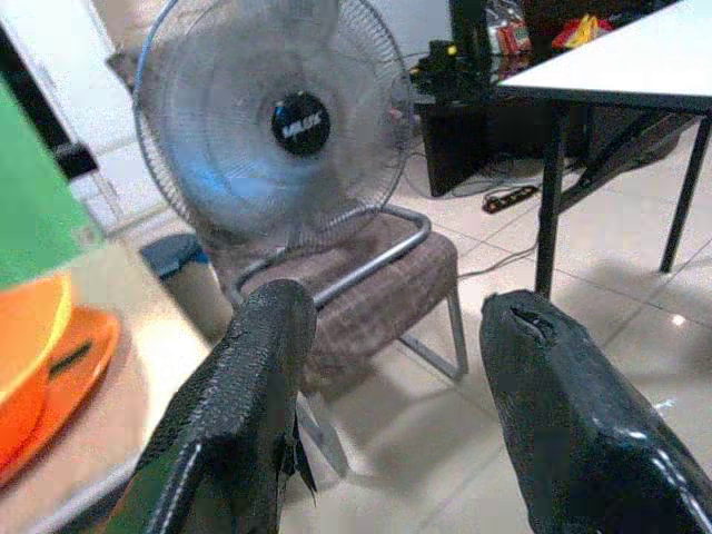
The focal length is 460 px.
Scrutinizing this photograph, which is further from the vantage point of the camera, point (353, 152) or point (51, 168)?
point (353, 152)

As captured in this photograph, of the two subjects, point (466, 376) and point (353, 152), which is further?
point (466, 376)

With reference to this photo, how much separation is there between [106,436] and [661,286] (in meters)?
1.266

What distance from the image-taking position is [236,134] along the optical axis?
0.650 meters

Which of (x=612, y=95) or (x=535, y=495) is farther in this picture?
(x=612, y=95)

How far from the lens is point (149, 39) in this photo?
59.8 centimetres

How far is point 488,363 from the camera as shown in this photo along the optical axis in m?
0.098

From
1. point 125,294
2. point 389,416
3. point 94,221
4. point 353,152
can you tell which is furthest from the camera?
point 389,416

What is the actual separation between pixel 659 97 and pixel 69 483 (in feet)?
2.146

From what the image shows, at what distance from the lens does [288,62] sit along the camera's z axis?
65.9 cm

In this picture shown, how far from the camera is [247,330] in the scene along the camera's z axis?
0.075 meters

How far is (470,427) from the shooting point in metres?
0.951

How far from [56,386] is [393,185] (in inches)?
26.39

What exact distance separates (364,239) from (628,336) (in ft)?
2.180

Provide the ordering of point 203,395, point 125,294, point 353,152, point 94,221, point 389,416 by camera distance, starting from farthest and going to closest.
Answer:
point 389,416
point 353,152
point 94,221
point 125,294
point 203,395

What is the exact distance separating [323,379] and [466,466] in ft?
1.131

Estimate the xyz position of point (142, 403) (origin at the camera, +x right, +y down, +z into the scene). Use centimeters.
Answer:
(-14.2, 8.8, 29.6)

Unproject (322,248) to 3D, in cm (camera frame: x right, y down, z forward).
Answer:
(-7.7, -3.9, 91.6)

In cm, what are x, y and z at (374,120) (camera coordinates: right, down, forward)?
(2.3, -24.9, 77.1)

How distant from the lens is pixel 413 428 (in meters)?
0.987

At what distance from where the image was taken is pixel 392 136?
806mm

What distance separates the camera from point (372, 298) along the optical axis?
2.622 ft

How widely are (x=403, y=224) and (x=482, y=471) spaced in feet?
1.658
